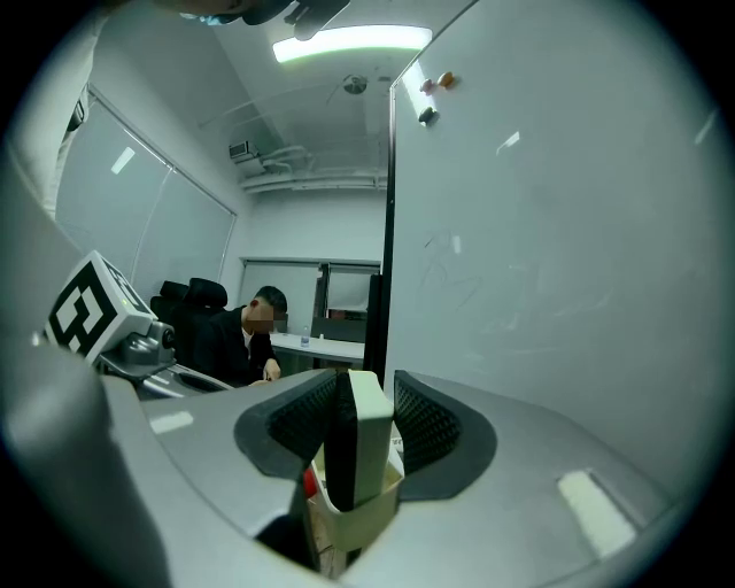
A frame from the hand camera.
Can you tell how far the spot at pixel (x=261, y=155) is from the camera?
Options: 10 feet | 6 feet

6 feet

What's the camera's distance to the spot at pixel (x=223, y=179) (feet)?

6 feet

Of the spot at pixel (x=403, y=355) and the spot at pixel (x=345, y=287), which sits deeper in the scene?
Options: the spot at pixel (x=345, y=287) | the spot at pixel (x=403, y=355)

the spot at pixel (x=345, y=287)

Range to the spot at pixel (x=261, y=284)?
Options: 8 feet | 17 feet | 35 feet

8 feet

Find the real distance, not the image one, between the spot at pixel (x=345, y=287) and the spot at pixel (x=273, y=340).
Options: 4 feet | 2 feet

4 feet

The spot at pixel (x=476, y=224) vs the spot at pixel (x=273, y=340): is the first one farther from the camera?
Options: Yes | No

No

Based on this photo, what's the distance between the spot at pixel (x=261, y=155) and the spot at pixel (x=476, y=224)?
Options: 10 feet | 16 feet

10 feet

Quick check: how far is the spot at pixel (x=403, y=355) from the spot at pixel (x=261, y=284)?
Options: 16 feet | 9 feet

9 feet

